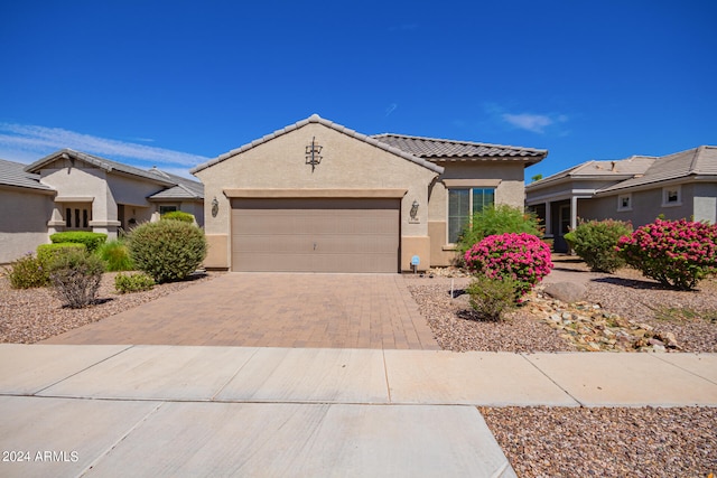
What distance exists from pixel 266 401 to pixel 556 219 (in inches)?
985

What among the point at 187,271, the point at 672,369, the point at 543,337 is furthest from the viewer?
the point at 187,271

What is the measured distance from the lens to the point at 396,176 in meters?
13.0

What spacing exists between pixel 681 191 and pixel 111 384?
67.7 feet

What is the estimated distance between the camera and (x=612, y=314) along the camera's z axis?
755 cm

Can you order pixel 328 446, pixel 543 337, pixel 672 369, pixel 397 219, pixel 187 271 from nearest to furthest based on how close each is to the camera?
pixel 328 446, pixel 672 369, pixel 543 337, pixel 187 271, pixel 397 219

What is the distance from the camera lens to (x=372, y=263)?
13.2 m

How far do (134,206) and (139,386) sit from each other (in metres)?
21.1

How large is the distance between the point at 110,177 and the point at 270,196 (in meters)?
11.7

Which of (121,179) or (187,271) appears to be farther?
(121,179)

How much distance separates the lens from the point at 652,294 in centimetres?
927

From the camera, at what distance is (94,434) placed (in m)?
3.32

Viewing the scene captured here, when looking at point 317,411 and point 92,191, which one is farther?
point 92,191

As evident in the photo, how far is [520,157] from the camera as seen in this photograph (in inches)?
547

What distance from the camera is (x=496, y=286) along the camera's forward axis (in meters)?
6.70

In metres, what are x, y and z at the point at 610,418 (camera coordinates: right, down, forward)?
(2.47, 1.76, 3.61)

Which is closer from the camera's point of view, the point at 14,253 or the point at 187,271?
the point at 187,271

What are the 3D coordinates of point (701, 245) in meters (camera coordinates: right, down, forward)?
(8.76, 0.17, 9.38)

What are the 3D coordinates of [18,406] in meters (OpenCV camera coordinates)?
(-3.53, 1.74, 3.81)

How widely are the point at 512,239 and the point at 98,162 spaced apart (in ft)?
65.1

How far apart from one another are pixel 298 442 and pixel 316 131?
1133 centimetres

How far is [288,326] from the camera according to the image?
21.9 ft

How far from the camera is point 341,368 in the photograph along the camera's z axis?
475 cm
